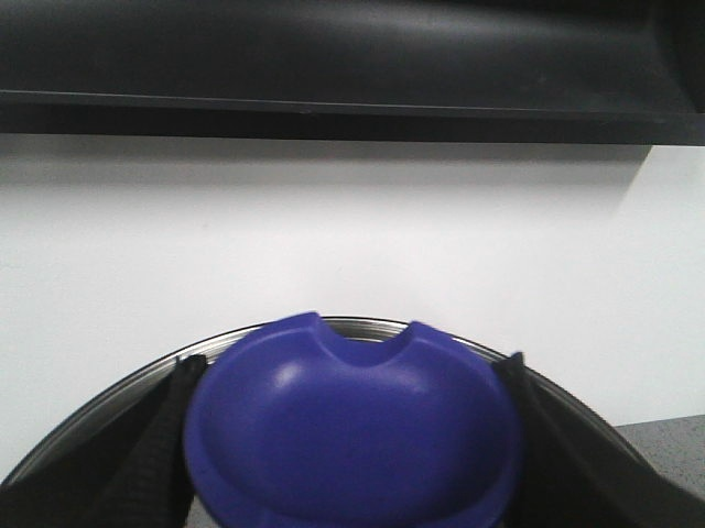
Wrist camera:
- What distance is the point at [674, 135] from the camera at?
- About 0.393 meters from the camera.
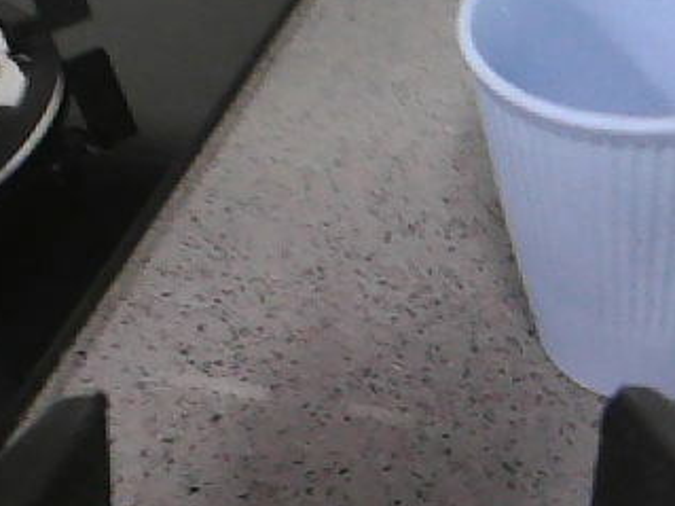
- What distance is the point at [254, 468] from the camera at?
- About 0.283 meters from the camera.
